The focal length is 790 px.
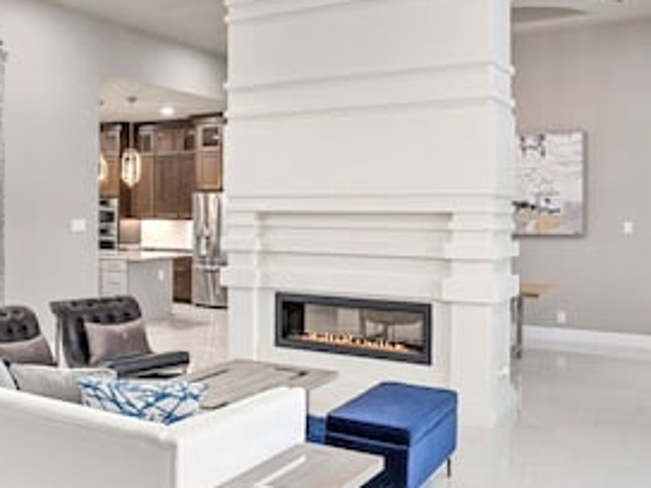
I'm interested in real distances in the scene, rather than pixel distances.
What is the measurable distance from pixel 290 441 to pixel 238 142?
3.64m

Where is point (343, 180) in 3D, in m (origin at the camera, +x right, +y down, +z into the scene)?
(0.10, -0.45, 5.74)

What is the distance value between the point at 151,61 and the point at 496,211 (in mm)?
4478

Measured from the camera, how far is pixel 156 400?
8.55 ft

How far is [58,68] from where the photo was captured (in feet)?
23.0

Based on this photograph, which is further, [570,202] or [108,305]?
[570,202]

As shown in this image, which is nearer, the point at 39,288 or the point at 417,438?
the point at 417,438

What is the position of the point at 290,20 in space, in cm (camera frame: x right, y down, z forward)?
(-28, -166, 592)

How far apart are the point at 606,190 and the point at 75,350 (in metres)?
6.12

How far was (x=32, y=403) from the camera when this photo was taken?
97.8 inches

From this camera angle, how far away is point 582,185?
9.01 m

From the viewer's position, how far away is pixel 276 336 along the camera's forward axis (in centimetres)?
618

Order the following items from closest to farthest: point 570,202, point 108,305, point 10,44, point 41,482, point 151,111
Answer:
1. point 41,482
2. point 108,305
3. point 10,44
4. point 570,202
5. point 151,111

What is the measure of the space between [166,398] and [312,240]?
342 cm

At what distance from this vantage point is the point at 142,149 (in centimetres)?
1241

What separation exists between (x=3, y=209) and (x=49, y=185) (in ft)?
1.98

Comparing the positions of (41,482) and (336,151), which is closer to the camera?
(41,482)

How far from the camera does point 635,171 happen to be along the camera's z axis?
8811mm

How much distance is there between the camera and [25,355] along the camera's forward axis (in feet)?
14.2

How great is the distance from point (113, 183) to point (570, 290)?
7.17 m

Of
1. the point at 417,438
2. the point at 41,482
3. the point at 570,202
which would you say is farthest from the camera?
the point at 570,202

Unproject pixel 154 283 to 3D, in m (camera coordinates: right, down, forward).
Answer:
(-2.30, 0.53, 10.31)

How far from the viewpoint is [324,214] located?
19.2ft
